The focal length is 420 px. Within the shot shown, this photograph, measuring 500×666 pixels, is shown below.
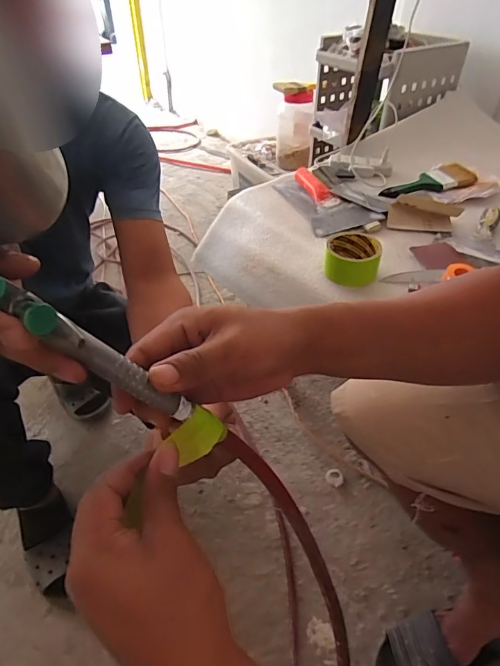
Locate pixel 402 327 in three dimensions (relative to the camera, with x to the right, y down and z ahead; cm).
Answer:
(12.4, -0.5, 34.3)

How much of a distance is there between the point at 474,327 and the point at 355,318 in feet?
0.345

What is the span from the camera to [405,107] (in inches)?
47.26

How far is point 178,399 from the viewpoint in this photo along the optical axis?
0.267m

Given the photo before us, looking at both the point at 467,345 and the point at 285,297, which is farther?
the point at 285,297

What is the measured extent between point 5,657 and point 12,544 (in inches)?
7.54

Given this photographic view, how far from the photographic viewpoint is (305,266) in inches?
28.72

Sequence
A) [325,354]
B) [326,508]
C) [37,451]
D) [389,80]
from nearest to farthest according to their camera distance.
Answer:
[325,354] < [37,451] < [326,508] < [389,80]

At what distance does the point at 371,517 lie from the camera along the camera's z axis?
2.970ft

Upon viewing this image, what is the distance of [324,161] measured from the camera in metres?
1.013

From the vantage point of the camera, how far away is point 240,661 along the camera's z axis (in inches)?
8.24

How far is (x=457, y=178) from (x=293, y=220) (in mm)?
405

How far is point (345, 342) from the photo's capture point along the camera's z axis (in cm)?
32.8

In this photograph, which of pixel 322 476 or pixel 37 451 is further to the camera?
pixel 322 476

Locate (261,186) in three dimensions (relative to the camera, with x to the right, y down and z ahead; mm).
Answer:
(25, -324, 931)

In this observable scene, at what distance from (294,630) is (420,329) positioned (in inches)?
26.38

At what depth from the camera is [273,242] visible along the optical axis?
787mm

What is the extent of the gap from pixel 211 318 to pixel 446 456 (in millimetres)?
296

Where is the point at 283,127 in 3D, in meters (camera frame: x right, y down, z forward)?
(0.132, -0.806, 1.650)

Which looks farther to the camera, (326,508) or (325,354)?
(326,508)

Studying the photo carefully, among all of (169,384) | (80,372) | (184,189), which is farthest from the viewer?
(184,189)

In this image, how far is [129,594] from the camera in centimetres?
21.2

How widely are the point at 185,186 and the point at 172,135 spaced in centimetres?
67.9
